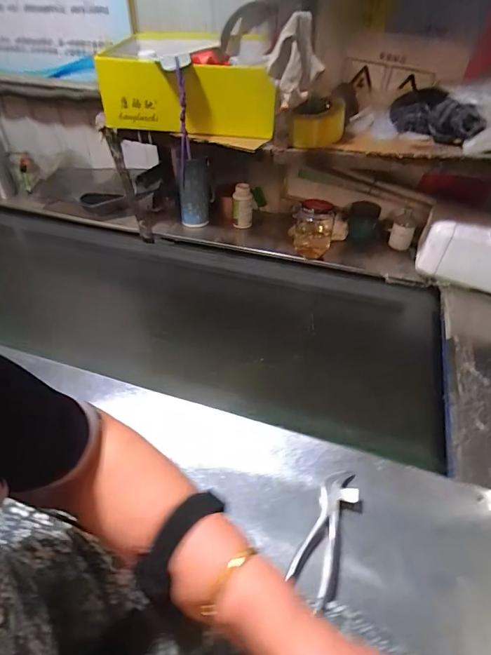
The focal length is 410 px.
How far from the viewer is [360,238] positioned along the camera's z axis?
1071 mm

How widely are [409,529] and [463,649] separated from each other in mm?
114

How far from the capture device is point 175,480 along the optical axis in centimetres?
32.5

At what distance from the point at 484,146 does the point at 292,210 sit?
0.54m

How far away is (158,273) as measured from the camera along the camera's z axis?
99.2 cm

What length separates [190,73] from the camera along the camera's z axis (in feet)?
2.33

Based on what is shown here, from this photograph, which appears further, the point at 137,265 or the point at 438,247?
the point at 137,265

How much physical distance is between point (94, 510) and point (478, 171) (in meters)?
0.78

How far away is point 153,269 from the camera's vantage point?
99.7cm

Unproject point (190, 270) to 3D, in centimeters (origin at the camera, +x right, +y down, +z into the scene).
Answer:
(-13.3, -13.9, 98.8)

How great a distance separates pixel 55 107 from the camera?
1094 mm

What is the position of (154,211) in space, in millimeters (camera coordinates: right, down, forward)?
(-252, -321, 1128)

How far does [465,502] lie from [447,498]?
0.02 metres

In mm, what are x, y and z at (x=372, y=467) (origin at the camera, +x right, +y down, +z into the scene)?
(164, 182, 529)

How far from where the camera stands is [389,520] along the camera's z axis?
485 mm

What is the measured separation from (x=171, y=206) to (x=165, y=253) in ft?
0.52

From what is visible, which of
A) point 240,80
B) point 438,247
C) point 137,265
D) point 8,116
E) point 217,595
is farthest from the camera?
point 8,116

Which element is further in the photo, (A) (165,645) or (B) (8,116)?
(B) (8,116)

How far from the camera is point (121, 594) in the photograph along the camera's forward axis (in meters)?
0.38

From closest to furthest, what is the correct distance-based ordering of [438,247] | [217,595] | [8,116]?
1. [217,595]
2. [438,247]
3. [8,116]

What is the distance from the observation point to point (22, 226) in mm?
1097

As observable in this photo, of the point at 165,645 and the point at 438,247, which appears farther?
the point at 438,247

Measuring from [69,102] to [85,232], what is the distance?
34.2cm
